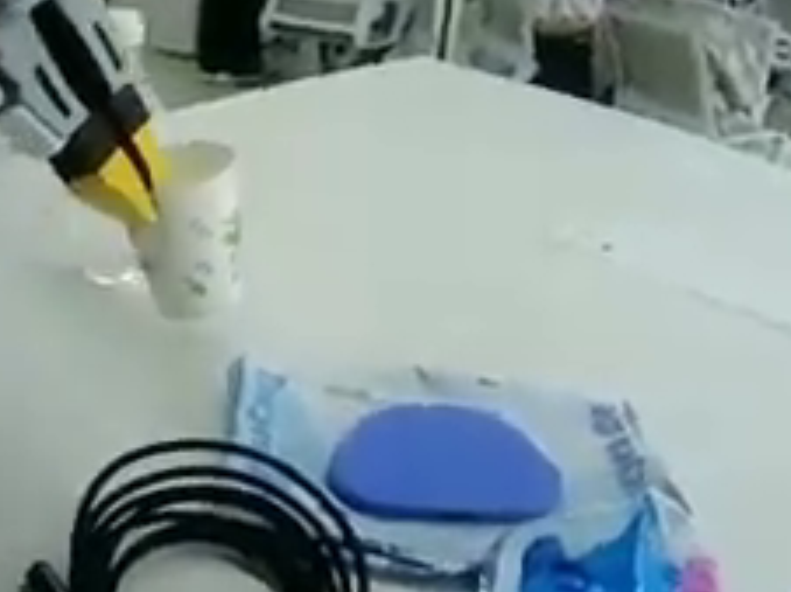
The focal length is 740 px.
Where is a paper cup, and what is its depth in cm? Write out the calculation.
Pixel: (190, 250)
Edges: (187, 145), (187, 317)
Size in the image = 317 - 145 = 172 px
True size ≈ 9.5 cm
Distance from the camera = focal length * true size / size in the image = 740 * 9.5 / 172 = 40.9 cm
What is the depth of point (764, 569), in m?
0.31
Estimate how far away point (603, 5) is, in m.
2.24
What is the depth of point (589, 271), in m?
0.59
